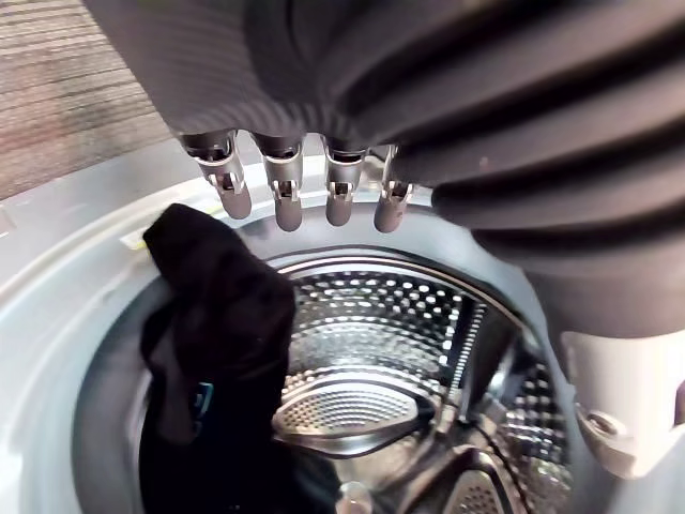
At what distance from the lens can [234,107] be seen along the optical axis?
8.0cm

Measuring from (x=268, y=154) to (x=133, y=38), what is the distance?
0.072 m

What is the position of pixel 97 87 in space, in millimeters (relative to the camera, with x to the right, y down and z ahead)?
(-310, -220, 393)

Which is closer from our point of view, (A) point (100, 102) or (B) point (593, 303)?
(B) point (593, 303)

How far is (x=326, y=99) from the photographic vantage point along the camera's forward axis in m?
0.066

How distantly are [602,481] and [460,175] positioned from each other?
244 mm

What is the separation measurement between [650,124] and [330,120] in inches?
2.24

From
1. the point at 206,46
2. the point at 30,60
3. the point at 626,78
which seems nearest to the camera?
the point at 626,78

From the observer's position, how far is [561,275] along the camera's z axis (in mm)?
67

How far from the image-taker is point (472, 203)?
66 mm

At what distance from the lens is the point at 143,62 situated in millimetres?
74

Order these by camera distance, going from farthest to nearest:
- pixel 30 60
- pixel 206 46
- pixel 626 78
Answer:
1. pixel 30 60
2. pixel 206 46
3. pixel 626 78

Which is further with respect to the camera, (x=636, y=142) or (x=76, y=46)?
(x=76, y=46)

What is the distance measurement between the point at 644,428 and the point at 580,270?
0.197 ft

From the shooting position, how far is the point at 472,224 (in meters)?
0.071

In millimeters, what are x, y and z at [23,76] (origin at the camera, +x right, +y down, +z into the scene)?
(-359, -208, 345)

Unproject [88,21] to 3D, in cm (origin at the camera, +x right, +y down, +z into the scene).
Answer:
(-30.2, -28.1, 36.5)

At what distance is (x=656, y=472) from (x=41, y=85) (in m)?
0.617

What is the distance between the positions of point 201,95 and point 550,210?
0.080 m

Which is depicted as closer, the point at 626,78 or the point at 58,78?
the point at 626,78

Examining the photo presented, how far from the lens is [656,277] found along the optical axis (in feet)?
0.199

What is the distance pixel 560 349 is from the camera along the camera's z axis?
0.294 ft

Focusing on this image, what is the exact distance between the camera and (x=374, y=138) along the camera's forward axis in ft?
0.240
